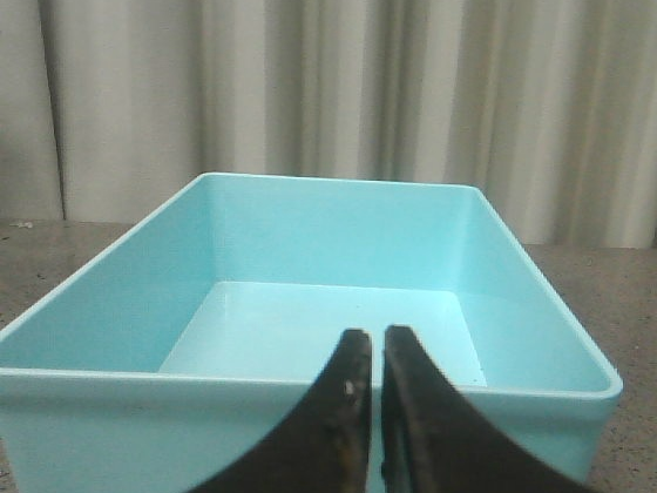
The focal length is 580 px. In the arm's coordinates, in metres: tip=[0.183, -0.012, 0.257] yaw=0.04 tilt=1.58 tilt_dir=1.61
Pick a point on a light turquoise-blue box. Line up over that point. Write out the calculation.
Light turquoise-blue box: at (157, 364)
Where the gripper would land: below the picture
Offset right in the picture ≈ -0.122 m
Offset up in the picture ≈ 0.233 m
Picture right, in the arm's axes = (cos(yaw), sin(yaw)) = (cos(0.04), sin(0.04)) = (0.999, 0.040)
Picture up, in the arm's axes = (-sin(yaw), cos(yaw)) = (-0.040, 0.999)
Move = offset right × picture right + offset up × picture up = -0.122 × (0.999, 0.040) + 0.233 × (-0.040, 0.999) = (-0.131, 0.228) m
Target = tip + move = (0.183, -0.012) + (-0.131, 0.228) = (0.052, 0.216) m
Length of the move = √((-0.131)² + 0.228²) = 0.263 m
Lined up already (within 0.02 m)? 0.263 ≥ 0.02, so no
